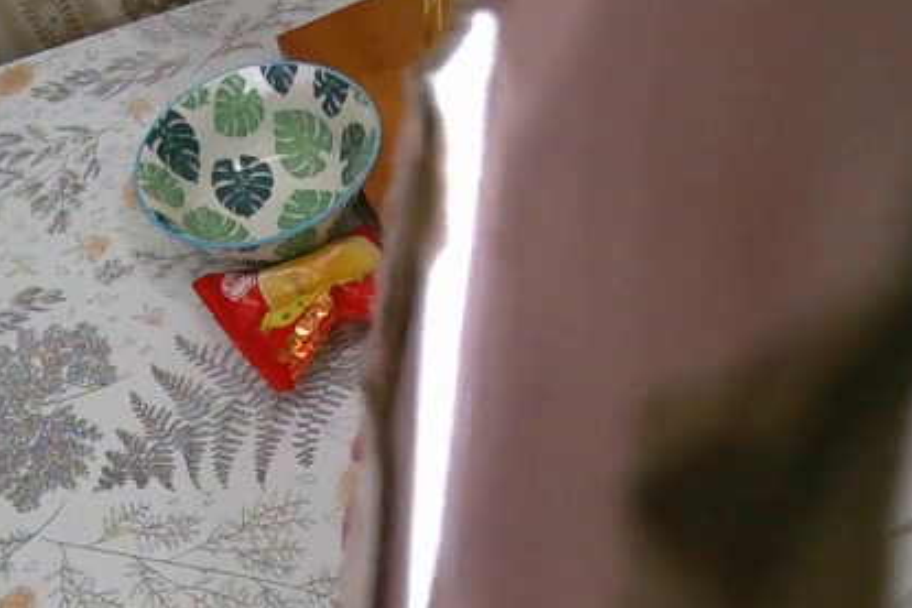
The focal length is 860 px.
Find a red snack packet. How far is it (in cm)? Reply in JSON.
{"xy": [278, 311], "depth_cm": 40.3}
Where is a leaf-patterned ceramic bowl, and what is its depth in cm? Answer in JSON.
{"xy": [254, 164], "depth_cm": 47.1}
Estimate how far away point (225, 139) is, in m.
0.464
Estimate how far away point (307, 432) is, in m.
0.401
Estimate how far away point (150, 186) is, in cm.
42.8
